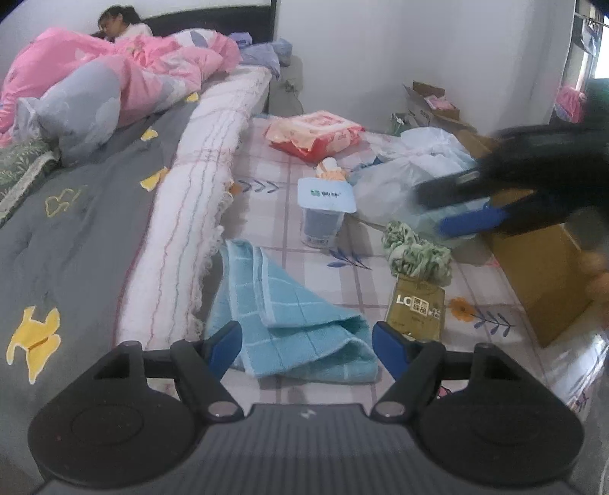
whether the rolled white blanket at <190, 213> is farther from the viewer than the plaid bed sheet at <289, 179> No
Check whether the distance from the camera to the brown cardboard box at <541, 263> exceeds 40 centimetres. No
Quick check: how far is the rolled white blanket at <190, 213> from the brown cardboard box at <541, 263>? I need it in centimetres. 41.1 centimetres
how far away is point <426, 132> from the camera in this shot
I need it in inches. 14.8 inches
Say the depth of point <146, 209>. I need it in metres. 0.249 metres
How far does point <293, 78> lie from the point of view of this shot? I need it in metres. 1.651 metres
